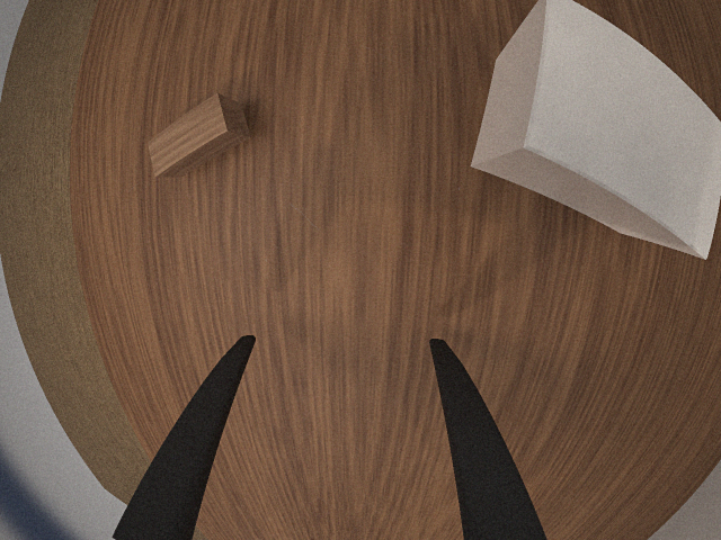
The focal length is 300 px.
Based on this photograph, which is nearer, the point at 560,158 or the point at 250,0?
the point at 560,158

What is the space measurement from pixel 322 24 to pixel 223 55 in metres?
0.051

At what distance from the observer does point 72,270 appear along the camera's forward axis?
1.313 meters

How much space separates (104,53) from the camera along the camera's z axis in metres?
0.110

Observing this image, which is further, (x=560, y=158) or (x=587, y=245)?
(x=587, y=245)

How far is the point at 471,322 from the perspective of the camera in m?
0.124

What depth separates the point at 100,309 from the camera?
0.162m

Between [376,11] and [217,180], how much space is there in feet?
0.348

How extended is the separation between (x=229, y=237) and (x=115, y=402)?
258.6 centimetres

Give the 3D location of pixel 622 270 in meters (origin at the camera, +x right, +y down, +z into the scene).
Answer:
(0.129, 0.000, 0.106)

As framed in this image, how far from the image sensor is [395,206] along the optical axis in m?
0.116

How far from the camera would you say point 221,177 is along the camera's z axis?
0.123 meters

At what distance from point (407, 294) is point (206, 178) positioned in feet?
0.355

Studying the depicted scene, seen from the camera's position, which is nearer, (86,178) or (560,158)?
(560,158)

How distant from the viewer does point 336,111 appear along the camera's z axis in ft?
0.358

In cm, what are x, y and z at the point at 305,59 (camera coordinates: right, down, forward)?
(-2.4, -9.1, 10.4)

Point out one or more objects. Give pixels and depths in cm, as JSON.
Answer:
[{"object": "block", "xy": [198, 136], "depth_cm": 10.0}, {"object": "box", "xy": [603, 129], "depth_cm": 4.9}]

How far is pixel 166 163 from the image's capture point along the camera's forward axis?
0.343 feet
